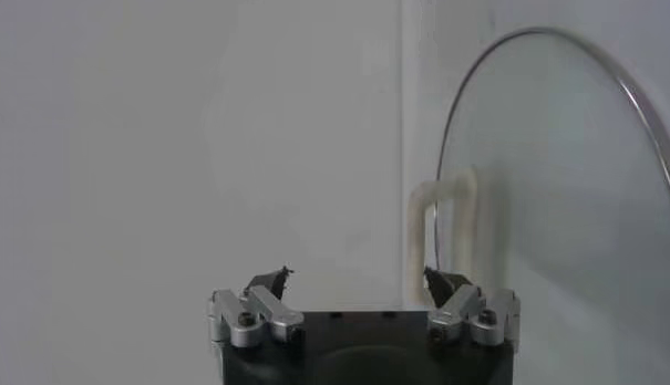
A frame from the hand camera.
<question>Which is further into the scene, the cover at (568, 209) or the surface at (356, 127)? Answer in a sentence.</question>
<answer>Between the cover at (568, 209) and the surface at (356, 127), the greater distance from the camera belongs to the surface at (356, 127).</answer>
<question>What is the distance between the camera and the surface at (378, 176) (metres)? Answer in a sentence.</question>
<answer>Measured from the camera, the surface at (378, 176) is 0.607 metres away.</answer>
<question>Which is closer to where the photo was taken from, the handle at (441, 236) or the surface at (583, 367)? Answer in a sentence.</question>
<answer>Depth-wise, of the handle at (441, 236) and the surface at (583, 367), the nearer is the surface at (583, 367).</answer>
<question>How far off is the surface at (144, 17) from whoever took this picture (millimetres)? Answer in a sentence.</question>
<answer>From the lens, the surface at (144, 17) is about 532 millimetres away.</answer>
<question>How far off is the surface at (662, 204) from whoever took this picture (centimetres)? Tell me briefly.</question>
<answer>The surface at (662, 204) is at a depth of 13.9 centimetres.</answer>
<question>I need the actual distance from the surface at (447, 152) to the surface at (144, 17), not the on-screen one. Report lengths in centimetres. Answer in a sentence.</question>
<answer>The segment joining the surface at (447, 152) and the surface at (144, 17) has a length of 47.8 centimetres.</answer>
